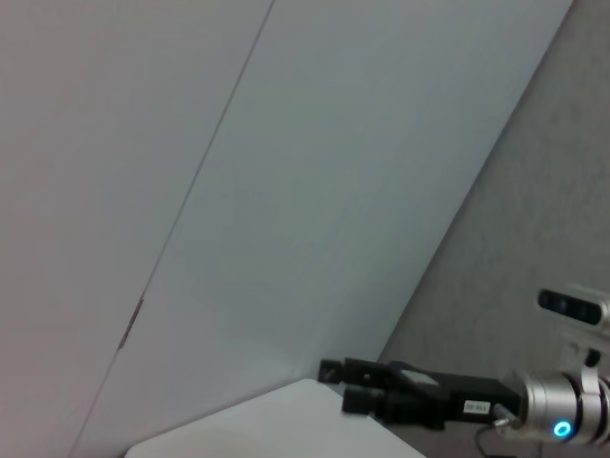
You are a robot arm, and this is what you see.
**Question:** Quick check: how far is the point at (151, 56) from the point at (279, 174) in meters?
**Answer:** around 0.21 m

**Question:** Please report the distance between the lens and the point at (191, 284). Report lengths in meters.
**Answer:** around 0.56 m

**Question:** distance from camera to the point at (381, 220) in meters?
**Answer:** around 0.88 m

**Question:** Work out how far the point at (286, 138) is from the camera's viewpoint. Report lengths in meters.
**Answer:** around 0.57 m

